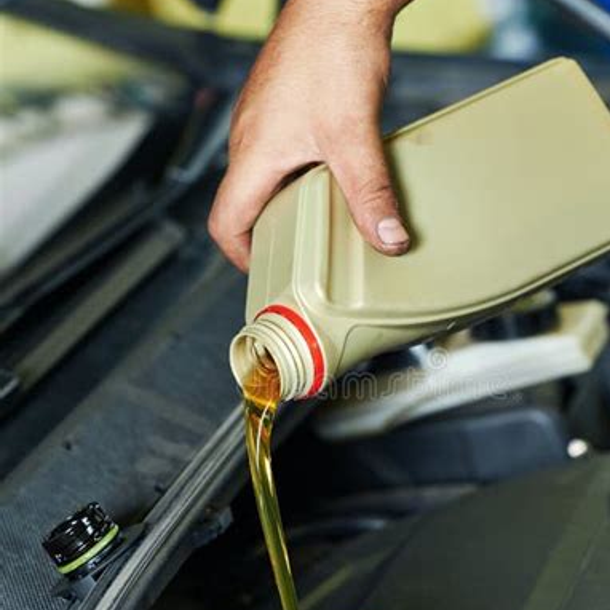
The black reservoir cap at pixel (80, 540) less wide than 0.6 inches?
no
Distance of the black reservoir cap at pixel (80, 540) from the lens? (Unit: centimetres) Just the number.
115.9
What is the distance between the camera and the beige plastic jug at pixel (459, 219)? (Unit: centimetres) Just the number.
119.4
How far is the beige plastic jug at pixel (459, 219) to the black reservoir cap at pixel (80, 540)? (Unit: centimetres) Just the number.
25.2
